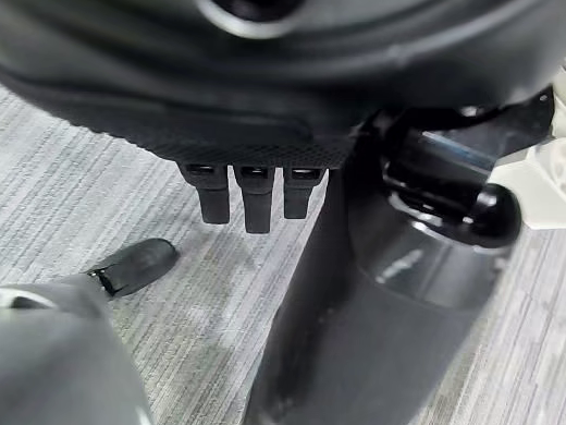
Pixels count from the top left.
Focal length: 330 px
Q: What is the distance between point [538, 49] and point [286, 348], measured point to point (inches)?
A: 2.6
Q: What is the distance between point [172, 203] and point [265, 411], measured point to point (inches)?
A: 22.8
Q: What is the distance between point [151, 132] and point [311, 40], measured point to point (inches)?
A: 1.5
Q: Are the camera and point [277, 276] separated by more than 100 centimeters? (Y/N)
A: N
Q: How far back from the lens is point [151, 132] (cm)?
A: 7.0
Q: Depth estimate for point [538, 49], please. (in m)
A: 0.045
